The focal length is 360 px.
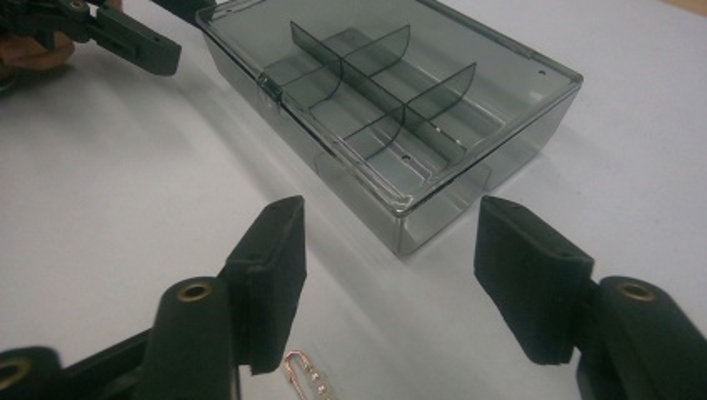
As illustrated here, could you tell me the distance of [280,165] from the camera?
213 millimetres

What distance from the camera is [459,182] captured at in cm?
15.4

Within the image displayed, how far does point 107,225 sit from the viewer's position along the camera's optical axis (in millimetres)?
192

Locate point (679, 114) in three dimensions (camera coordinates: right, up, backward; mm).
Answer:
(206, 54, -228)

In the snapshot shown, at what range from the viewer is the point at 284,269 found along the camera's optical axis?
7.5cm

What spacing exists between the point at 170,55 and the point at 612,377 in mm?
239

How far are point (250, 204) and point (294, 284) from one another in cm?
12.1

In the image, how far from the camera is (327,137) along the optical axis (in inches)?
6.22

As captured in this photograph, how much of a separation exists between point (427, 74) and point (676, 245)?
172mm

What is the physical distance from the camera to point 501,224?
0.282 ft

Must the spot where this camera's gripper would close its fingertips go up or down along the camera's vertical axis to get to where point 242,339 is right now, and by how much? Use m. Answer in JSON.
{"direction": "down", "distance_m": 0.020}

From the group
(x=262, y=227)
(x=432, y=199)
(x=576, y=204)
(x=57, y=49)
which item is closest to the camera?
(x=262, y=227)

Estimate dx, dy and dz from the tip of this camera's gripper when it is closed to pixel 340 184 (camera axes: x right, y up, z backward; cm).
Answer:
(-1.5, 1.4, -6.0)

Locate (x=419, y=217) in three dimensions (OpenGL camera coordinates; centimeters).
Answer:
(2.7, -0.7, -14.9)

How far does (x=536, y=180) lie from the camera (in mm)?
201

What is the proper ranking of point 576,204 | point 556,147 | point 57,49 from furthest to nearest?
point 57,49
point 556,147
point 576,204

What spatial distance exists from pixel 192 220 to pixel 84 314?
6.2cm

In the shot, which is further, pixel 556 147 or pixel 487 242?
pixel 556 147

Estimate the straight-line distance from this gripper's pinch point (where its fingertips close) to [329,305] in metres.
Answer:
0.069

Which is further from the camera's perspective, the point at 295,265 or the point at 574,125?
the point at 574,125

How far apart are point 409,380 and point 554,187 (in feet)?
0.426

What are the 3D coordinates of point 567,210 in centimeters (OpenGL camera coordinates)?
(11.3, -0.6, -18.9)

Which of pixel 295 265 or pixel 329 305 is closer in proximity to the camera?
pixel 295 265

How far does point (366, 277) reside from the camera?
17.1 centimetres

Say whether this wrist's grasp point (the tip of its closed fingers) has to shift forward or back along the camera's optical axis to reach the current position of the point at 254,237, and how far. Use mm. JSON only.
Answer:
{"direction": "back", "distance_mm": 35}

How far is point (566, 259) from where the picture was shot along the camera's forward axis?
0.224 ft

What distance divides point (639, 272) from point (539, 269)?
0.138 m
